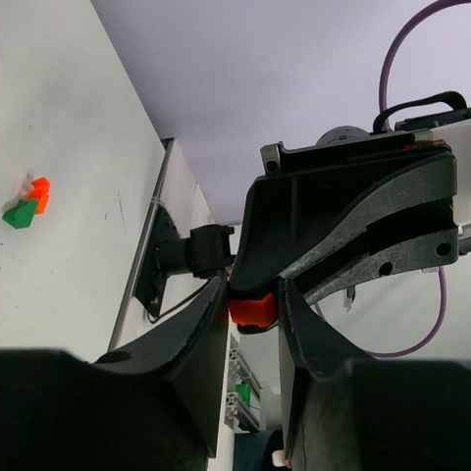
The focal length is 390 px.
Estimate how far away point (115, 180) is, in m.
0.582
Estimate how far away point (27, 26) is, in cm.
43.8
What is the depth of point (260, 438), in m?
1.006
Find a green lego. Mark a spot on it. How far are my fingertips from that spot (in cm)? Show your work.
Where the fingertips would meet: at (253, 283), depth ≈ 14.9 cm
Green lego: at (20, 216), depth ≈ 37.3 cm
Ahead = object depth − fingertip depth = 37.3 − 14.9 = 22.4 cm
Right of the fingertips ≈ -23.8 cm
Down from the fingertips ≈ -3.9 cm
Distance = √(ahead² + right² + down²) = √(22.4² + (-23.8)² + (-3.9)²) = 32.9 cm
